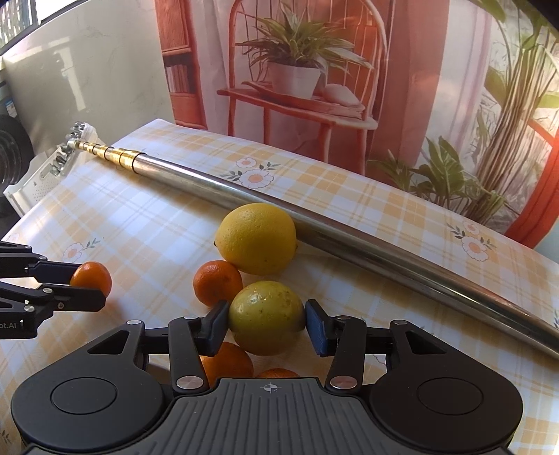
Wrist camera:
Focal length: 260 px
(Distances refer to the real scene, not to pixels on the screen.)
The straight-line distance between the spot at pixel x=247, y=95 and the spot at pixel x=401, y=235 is 24 inches.
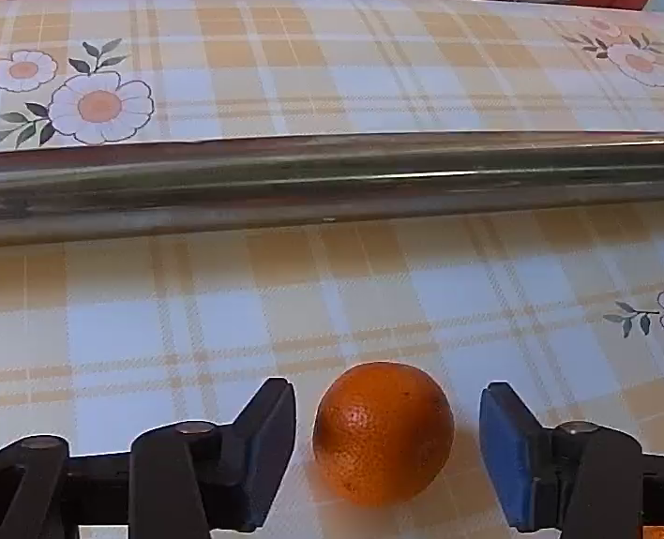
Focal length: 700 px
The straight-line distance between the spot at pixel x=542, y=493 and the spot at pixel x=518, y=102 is 9 inches.
